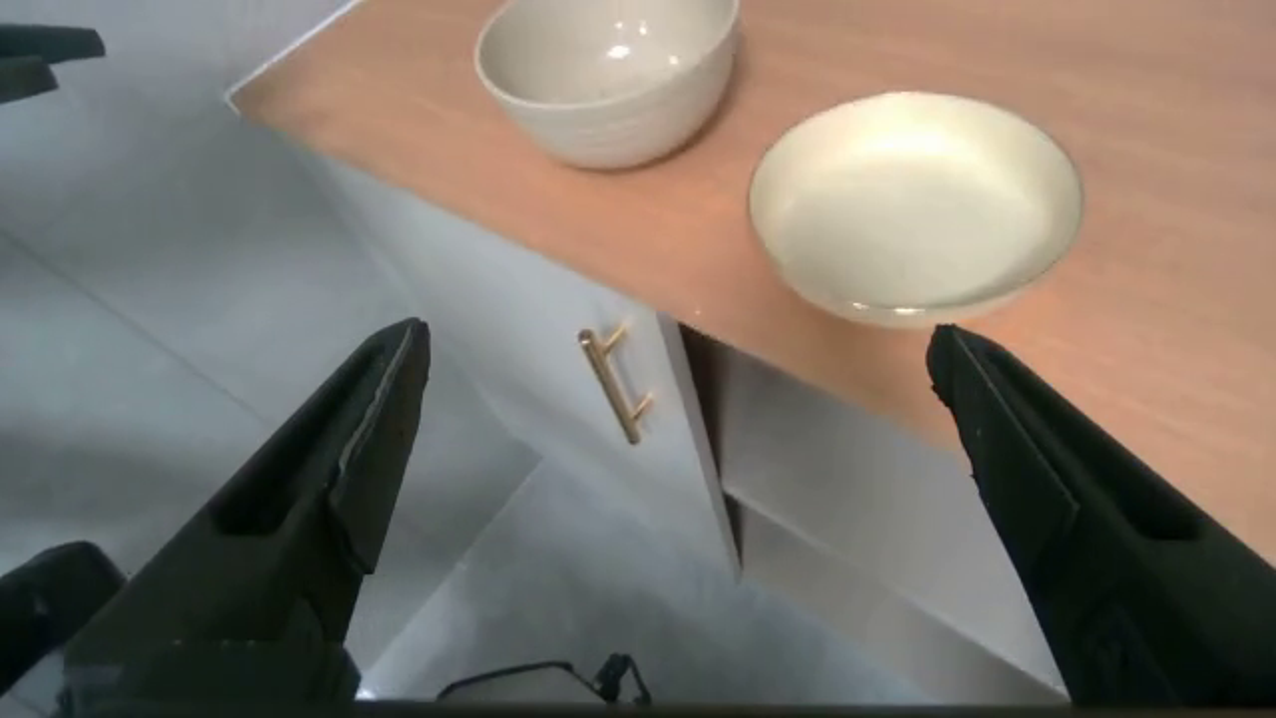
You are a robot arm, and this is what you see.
Query: With pixel x increasing to the right, is the image centre's x minus the shallow cream dish located at [918, 200]'s x-coordinate negative or positive?
A: negative
B: positive
Result: A: negative
Query: Between saying the shallow cream dish located at [918, 200] is on the photo's right and saying it is on the photo's left, which is accurate, the second or the first?
A: the first
B: the second
Result: A: the first
